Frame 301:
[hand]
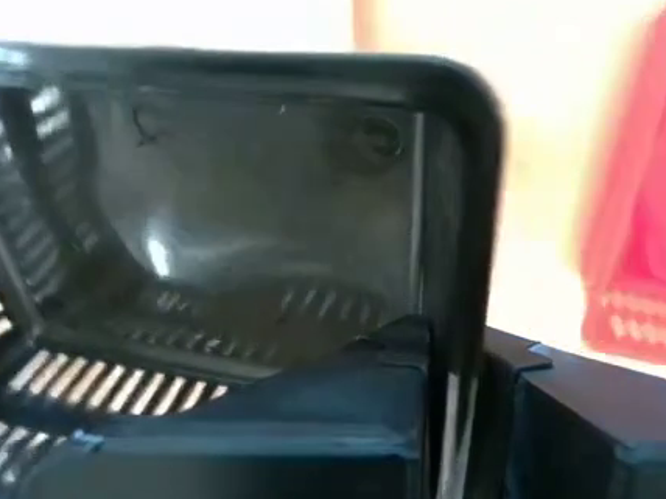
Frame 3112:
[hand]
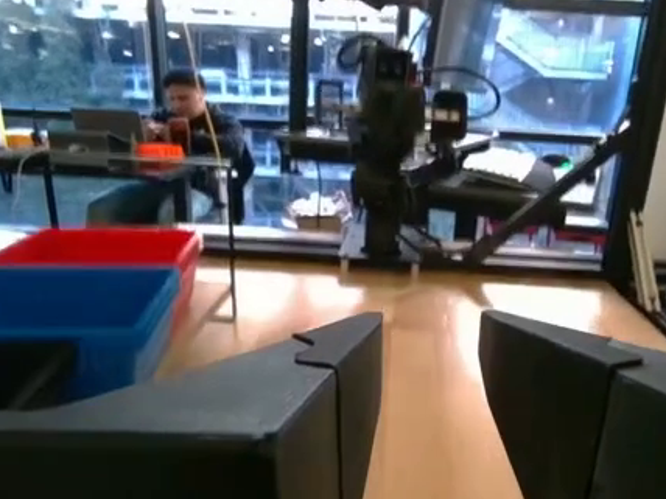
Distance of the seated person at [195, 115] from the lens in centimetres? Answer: ~199.1cm.
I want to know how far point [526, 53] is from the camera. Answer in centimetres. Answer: ~268.1cm.
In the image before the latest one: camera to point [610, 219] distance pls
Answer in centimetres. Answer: ~24.3cm.
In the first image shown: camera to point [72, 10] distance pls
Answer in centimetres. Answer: ~24.2cm.
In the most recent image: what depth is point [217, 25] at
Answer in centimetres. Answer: ~255.5cm.
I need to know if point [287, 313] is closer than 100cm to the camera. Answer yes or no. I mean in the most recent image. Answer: Yes.
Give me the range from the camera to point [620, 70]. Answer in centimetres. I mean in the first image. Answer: ~22.8cm.
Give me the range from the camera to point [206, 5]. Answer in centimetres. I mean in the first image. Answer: ~22.5cm.
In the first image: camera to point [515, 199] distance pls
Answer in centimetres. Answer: ~25.4cm.
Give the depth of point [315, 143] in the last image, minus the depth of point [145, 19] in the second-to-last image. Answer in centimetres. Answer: 93.0cm.
